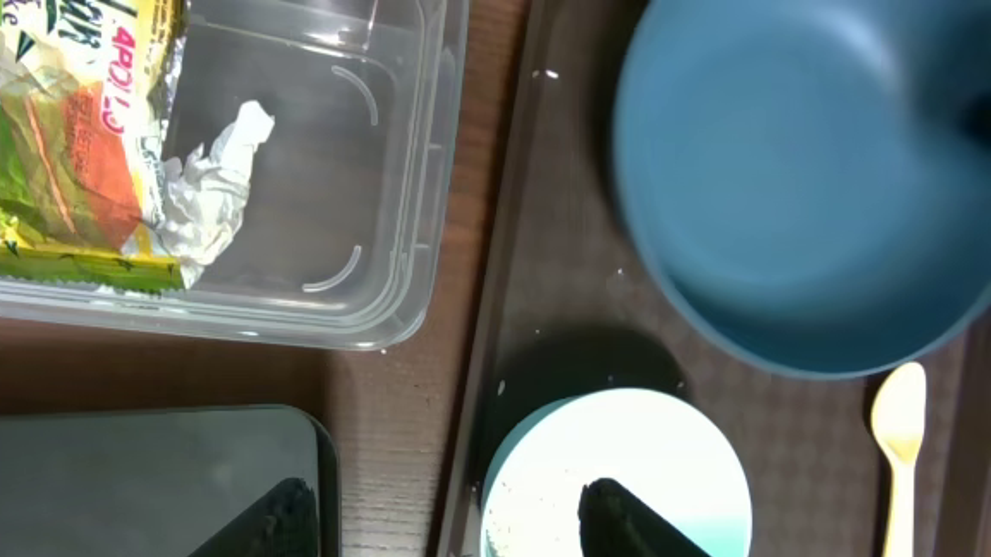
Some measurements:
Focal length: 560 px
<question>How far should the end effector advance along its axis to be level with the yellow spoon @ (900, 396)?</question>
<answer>176 millimeters</answer>
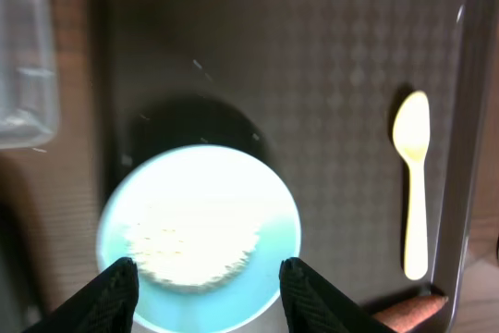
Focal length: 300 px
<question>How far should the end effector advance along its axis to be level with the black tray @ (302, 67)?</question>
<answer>162 millimeters</answer>
